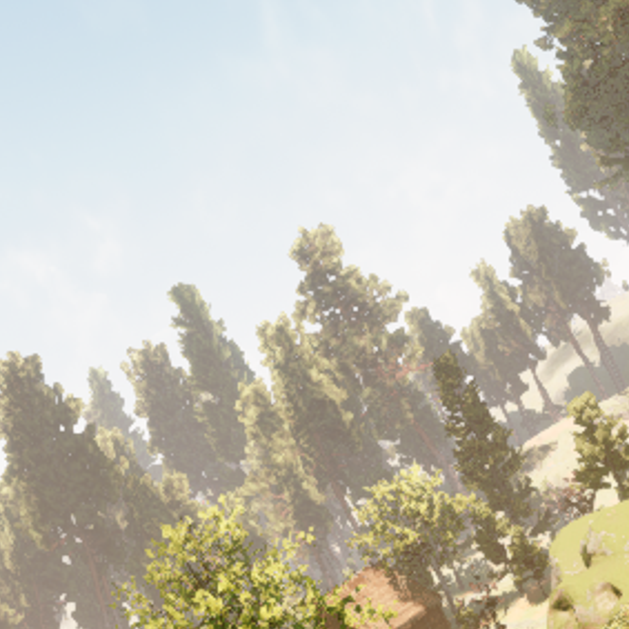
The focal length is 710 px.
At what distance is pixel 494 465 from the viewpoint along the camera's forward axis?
7235cm

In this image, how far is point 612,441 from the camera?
52443 millimetres

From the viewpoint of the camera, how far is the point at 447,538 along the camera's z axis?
59.6m

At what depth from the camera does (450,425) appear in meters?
70.2

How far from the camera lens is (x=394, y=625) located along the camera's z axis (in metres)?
53.1

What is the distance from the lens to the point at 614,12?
63.9 meters

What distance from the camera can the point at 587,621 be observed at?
1072 inches

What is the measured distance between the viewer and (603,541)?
29.9 meters

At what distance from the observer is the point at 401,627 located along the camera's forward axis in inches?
2096
